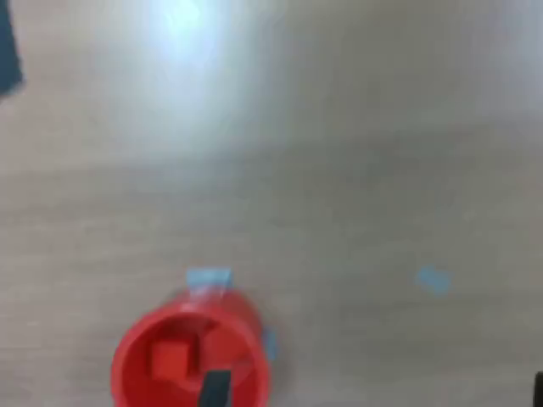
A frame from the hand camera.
Prompt: If you stretched a string from pixel [269, 273] straight to pixel [31, 317], how long would it be (inches)?
Response: 7.1 in.

Prompt: distance from camera to pixel [309, 188] (inches)?
Response: 14.3 in.

Prompt: depth of pixel [269, 273]
I need it in inches.
Response: 14.8 in.

Prompt: Depth estimate for pixel [108, 27], please. I need it in inches.
Response: 13.8 in.

Prompt: how far away is pixel [148, 71] from the camera in this shot
I need it in inches.
Response: 14.0 in.

Prompt: From this vantage point, how far off is pixel [31, 317] (inches)?
Response: 15.3 in.

Prompt: what is distance of pixel [264, 149] to the camera
I need it in inches.
Response: 14.2 in.

Prompt: dist pixel [264, 149] to pixel [309, 188] (inches)?
Response: 1.6 in.

